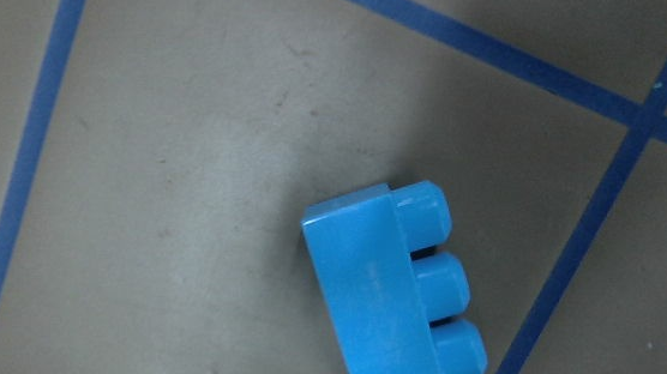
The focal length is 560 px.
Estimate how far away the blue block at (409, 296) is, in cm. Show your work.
Actual size ≈ 5.7 cm
Edge pixels: (333, 320), (465, 279)
Size in pixels = √((465 − 333)² + (320 − 279)²) = 138 px
Depth = focal length × actual size ÷ size in pixels = 560 × 5.7 ÷ 138 = 23.1 cm
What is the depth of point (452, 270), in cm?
22.9
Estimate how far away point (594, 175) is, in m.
0.240
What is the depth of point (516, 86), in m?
0.231
